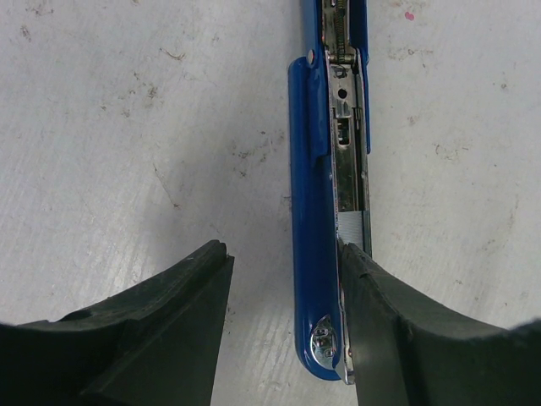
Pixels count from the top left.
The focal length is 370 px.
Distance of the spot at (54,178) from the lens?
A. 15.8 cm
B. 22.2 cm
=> A.
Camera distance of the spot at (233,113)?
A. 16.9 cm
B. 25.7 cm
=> A.
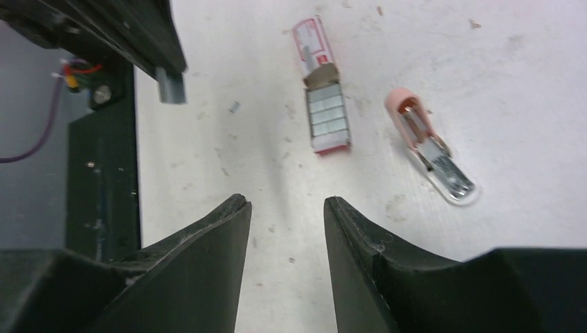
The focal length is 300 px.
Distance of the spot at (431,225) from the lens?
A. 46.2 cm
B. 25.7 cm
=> B.
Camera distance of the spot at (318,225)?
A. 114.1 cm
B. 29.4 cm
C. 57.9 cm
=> B.
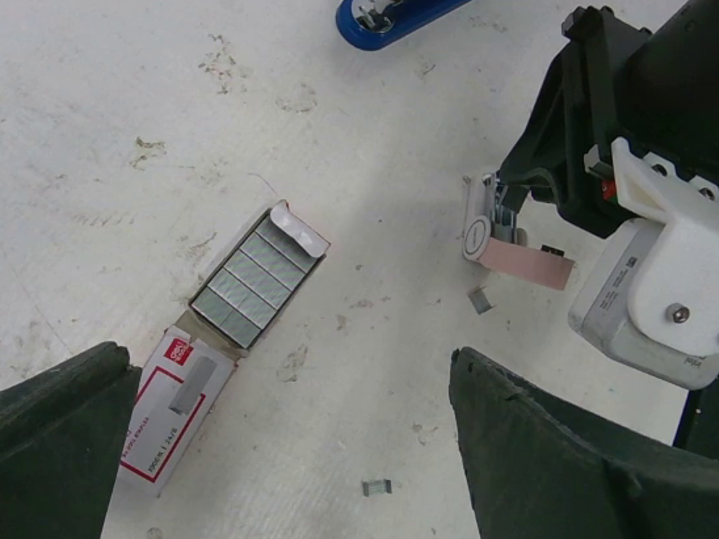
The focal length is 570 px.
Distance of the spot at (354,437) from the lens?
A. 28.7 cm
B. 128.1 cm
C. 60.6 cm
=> A.
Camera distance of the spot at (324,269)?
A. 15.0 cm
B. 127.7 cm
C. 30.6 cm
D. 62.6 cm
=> C.
